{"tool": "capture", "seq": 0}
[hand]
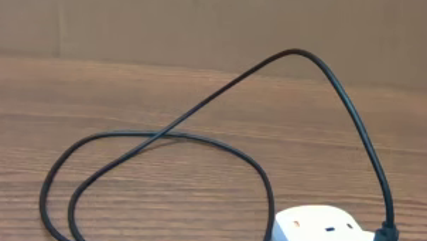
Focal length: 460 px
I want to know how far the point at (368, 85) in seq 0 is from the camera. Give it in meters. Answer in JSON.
{"answer_m": 0.63}

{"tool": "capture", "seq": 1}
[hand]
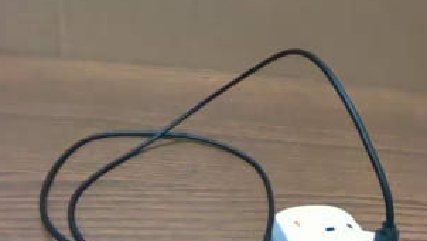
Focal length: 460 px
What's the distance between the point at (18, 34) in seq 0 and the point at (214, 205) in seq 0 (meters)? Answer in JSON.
{"answer_m": 0.39}

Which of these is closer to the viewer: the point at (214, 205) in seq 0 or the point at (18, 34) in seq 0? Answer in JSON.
{"answer": "point at (214, 205) in seq 0"}

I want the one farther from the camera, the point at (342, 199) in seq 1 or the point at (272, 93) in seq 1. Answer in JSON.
{"answer": "point at (272, 93) in seq 1"}

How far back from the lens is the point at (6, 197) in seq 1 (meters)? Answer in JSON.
{"answer_m": 0.37}

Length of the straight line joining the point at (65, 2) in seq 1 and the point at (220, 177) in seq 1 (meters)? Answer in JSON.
{"answer_m": 0.33}

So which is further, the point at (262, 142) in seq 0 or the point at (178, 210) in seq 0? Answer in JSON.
{"answer": "point at (262, 142) in seq 0"}

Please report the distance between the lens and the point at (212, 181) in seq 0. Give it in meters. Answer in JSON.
{"answer_m": 0.42}

